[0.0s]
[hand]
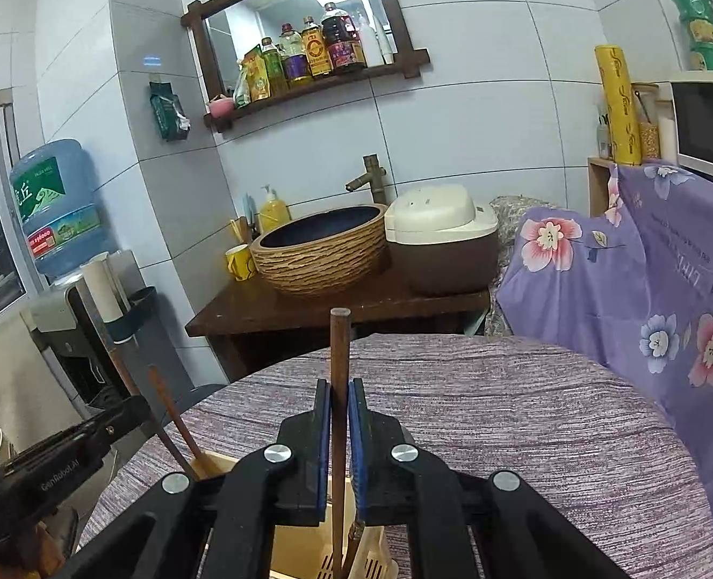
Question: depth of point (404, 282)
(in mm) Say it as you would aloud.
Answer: Seven hundred fifty-seven millimetres.

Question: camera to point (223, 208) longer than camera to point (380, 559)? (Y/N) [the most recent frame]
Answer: Y.

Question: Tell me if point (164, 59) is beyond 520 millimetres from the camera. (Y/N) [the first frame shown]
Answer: Y.

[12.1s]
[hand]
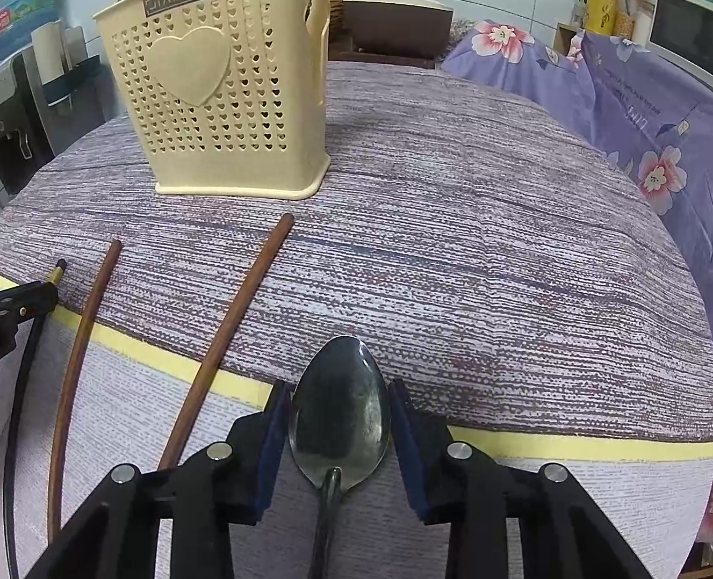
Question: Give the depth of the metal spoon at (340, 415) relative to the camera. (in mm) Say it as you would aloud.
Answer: One hundred five millimetres.

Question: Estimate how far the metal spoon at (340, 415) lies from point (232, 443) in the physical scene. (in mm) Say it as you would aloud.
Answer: Forty millimetres.

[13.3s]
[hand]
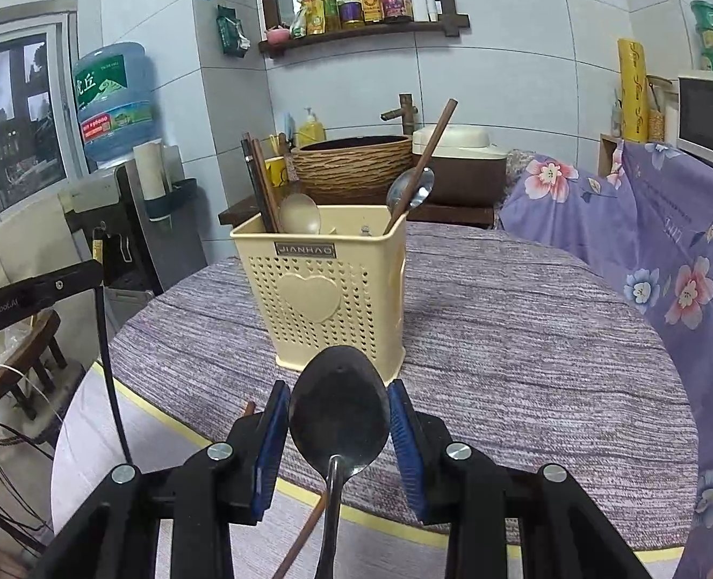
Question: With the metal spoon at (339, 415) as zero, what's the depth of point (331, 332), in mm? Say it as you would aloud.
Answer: One hundred eighty-seven millimetres.

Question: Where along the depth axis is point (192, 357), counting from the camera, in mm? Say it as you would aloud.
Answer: Three hundred sixty-five millimetres.

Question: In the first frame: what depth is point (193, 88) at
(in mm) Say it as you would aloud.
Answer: Nine hundred twenty millimetres.

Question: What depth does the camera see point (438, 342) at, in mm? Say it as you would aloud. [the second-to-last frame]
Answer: One hundred forty-four millimetres.

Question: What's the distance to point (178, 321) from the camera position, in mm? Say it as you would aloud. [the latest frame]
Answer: Four hundred forty millimetres.

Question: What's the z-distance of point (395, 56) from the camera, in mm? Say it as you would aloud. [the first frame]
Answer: Eight hundred six millimetres.

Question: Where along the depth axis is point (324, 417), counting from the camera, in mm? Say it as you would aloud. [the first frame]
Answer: Ninety-seven millimetres.

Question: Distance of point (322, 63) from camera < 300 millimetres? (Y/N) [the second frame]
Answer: Y.

